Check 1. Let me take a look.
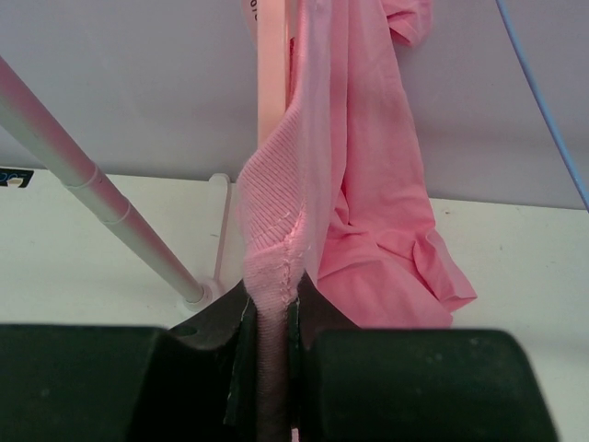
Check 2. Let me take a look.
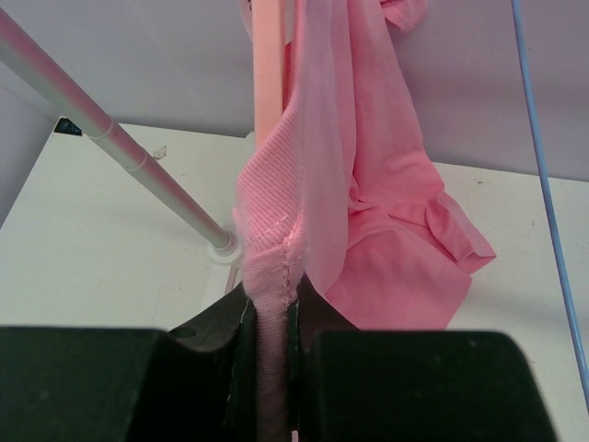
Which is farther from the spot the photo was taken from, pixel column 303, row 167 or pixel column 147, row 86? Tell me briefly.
It would be pixel column 147, row 86.

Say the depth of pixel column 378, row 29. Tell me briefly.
I'd say 28.2 cm.

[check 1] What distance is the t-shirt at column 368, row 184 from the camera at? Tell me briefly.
I'd estimate 41.2 cm.

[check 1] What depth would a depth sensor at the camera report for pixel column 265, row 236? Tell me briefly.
I'd estimate 9.2 cm.

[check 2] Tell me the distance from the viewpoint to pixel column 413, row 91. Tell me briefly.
Its depth is about 41.0 cm.

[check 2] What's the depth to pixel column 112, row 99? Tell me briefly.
That's 61.5 cm.

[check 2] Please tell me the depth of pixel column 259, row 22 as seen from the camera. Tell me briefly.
The camera is 9.0 cm from pixel column 259, row 22.

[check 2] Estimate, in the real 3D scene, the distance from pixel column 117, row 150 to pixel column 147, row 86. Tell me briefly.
34.3 cm

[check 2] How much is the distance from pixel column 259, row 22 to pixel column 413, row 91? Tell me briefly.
Around 36.6 cm.

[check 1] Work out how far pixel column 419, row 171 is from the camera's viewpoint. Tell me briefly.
It's about 41.4 cm away.

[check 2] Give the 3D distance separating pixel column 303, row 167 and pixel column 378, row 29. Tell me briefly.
Straight line: 24.0 cm.

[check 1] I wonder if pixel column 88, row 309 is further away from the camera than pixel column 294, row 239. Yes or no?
Yes.

